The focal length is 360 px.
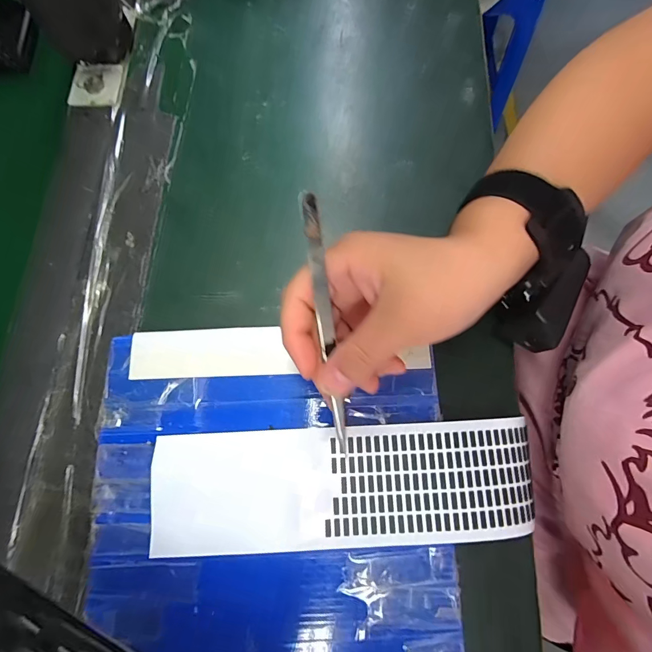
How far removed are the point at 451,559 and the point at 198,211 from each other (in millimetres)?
278

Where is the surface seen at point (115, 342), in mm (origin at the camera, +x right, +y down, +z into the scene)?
(-137, 11, 235)

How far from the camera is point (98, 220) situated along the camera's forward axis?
26.6 centimetres

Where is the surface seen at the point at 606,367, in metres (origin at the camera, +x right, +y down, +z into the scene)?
(0.157, 0.023, 0.202)

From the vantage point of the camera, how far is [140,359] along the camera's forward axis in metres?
0.231

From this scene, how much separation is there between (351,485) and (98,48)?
0.367 meters

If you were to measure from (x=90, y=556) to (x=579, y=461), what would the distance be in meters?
0.273

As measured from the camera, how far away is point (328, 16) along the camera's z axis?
1.046 ft

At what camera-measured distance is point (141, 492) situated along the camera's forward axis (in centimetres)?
20.8

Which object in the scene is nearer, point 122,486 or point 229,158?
point 122,486

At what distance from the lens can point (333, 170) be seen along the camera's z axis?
0.278 m

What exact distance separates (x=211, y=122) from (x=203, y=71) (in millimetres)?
52

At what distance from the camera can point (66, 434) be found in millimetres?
227

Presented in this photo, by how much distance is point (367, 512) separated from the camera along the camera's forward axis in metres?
0.206

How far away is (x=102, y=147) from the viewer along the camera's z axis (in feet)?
0.915

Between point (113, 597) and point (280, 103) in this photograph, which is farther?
point (280, 103)

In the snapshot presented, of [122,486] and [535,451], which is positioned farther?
[535,451]

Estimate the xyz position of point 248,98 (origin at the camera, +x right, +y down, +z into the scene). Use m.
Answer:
(-0.063, -0.186, 0.295)

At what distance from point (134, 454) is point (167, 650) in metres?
0.103

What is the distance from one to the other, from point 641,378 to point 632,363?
0.011m

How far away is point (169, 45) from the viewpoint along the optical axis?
30.8 cm
